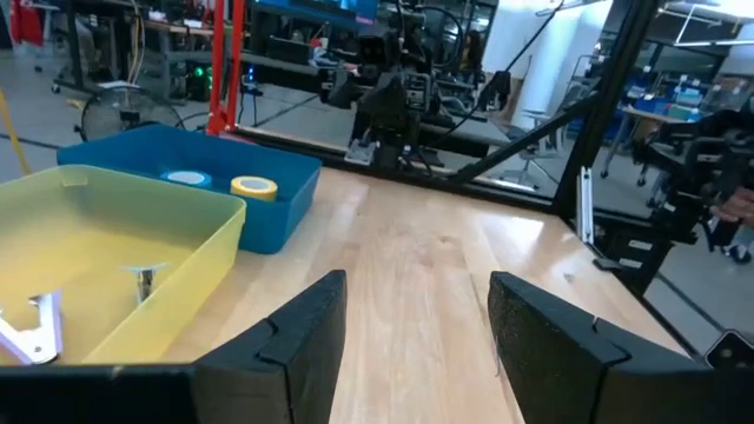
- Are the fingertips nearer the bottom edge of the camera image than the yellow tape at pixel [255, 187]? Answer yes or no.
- Yes.
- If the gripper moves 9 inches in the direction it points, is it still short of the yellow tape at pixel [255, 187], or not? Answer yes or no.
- Yes
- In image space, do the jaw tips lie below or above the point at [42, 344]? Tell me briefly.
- The jaw tips appear above the point at [42, 344] in the shot.
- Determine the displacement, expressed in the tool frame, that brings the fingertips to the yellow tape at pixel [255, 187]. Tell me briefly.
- Go 7.1 inches left, 3.3 inches down and 15.6 inches forward.
